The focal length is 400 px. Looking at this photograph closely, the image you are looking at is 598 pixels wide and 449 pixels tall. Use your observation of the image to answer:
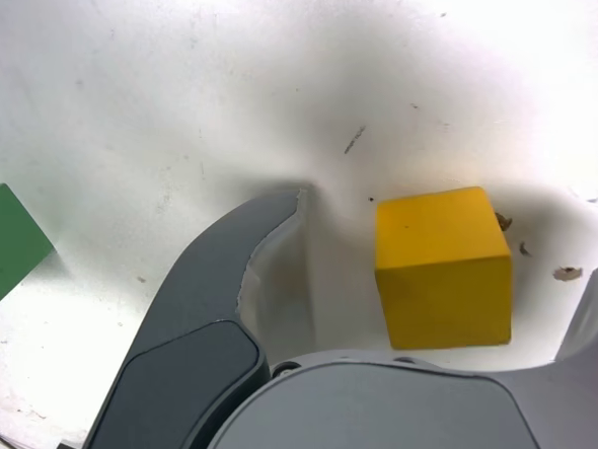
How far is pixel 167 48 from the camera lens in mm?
135

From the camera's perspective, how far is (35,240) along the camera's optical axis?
19.2 cm

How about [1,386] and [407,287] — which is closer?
[407,287]

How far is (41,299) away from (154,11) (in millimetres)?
184

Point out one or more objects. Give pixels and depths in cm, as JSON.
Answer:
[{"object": "green cube", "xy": [5, 243], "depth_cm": 17.7}]

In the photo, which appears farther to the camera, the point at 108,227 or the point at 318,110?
the point at 108,227

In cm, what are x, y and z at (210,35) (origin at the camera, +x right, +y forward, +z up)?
(-2.9, 13.0, 6.2)

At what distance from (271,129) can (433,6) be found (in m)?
0.064

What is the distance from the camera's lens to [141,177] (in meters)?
0.167

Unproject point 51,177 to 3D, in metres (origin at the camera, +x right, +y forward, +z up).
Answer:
(-0.110, 0.176, 0.021)

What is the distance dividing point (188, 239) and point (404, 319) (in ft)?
0.340

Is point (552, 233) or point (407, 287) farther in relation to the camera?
point (552, 233)

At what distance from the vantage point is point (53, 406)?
0.308m

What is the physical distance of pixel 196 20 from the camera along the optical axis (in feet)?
0.420

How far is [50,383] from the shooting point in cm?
28.7

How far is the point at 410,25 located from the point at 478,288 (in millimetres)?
82

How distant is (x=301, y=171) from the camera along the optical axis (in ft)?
0.502

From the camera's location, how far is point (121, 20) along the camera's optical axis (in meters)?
0.132
